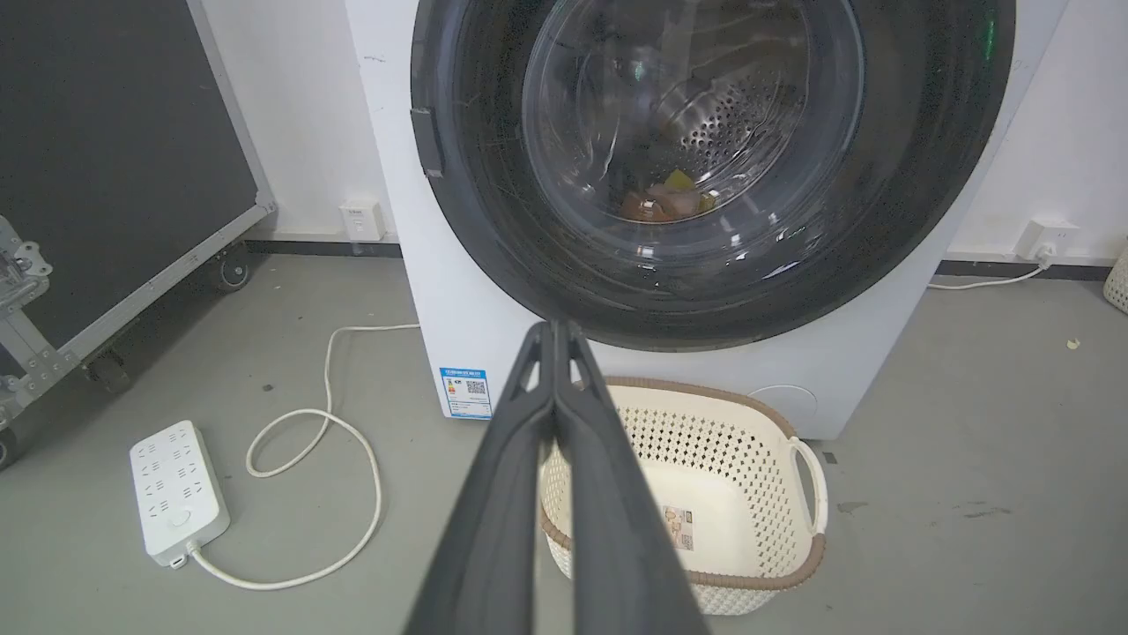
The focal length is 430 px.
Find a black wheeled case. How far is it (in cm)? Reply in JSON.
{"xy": [115, 176], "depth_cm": 72.5}
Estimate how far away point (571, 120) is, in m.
0.442
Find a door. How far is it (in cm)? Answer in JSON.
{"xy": [494, 221], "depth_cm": 45.0}
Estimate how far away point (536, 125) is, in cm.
43.7
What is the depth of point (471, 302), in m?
0.555
